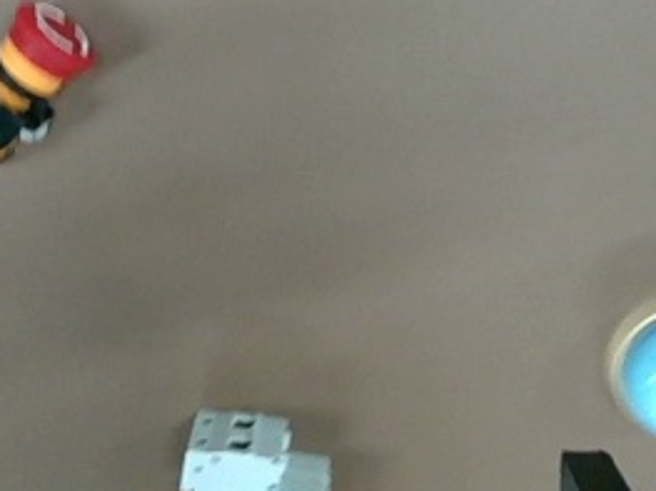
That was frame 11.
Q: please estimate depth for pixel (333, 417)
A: about 46.9 centimetres
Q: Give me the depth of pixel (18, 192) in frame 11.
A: about 43.2 centimetres
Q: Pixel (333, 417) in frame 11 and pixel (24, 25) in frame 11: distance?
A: about 22.7 centimetres
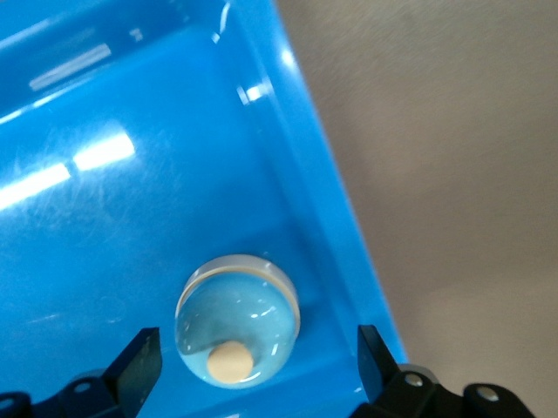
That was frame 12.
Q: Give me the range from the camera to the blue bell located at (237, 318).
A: about 14.3 centimetres
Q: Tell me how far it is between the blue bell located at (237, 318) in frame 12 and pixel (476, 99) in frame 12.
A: about 15.0 centimetres
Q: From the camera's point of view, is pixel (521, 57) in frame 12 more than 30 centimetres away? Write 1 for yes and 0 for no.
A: 0
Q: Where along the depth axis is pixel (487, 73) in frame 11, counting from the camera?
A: about 40.9 centimetres
